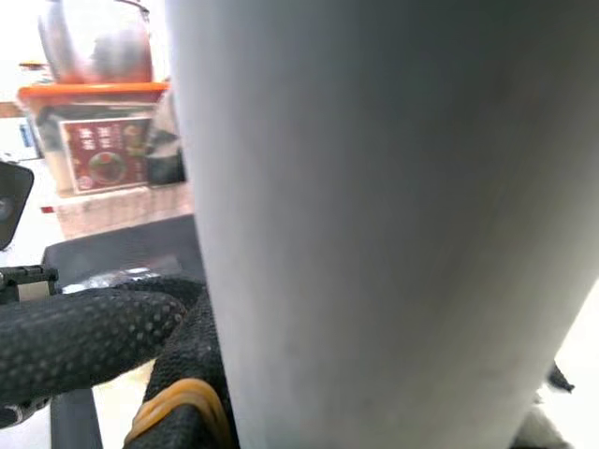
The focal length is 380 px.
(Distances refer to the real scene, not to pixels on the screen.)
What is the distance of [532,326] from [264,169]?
0.127 ft

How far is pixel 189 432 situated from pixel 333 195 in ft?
0.145

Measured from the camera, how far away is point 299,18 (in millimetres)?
45

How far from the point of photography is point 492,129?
0.147 ft

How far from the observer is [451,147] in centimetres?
4.5

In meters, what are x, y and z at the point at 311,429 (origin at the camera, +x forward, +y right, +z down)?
(0.059, 0.002, 0.032)

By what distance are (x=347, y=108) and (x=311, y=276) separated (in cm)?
2.1

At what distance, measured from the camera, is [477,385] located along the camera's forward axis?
5.0cm

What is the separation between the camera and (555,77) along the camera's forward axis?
4.3 cm

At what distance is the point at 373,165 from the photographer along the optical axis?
0.046 metres

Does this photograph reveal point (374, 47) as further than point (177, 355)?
No

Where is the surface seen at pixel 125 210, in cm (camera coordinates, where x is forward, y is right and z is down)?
(103.0, -46.8, -2.6)

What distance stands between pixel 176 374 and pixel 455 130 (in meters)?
0.057

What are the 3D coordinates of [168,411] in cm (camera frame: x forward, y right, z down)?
(6.1, -2.1, 3.0)

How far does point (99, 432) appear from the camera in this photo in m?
0.321

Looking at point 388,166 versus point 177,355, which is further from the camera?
point 177,355

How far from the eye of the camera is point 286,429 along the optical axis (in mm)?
61

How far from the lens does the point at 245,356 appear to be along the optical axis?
5.8cm

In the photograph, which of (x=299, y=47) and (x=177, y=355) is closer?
(x=299, y=47)

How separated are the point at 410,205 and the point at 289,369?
0.028 metres

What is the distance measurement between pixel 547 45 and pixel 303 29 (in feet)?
0.087
